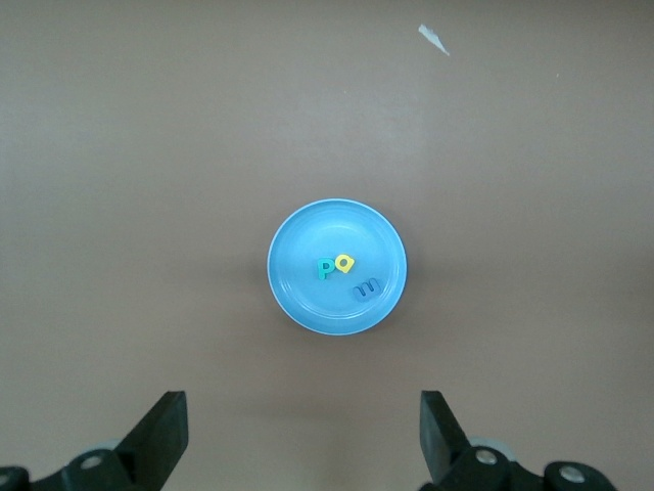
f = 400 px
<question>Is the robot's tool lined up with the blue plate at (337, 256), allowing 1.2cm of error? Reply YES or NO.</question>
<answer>NO</answer>
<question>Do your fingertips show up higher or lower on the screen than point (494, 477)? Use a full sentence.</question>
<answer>In the picture, the fingertips appear higher than point (494, 477).</answer>
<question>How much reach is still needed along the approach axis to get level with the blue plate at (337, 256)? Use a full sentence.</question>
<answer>For the fingertips to be even with the blue plate at (337, 256), the arm must advance 41.7cm.</answer>
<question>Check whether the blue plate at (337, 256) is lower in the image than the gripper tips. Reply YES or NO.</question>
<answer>NO.</answer>
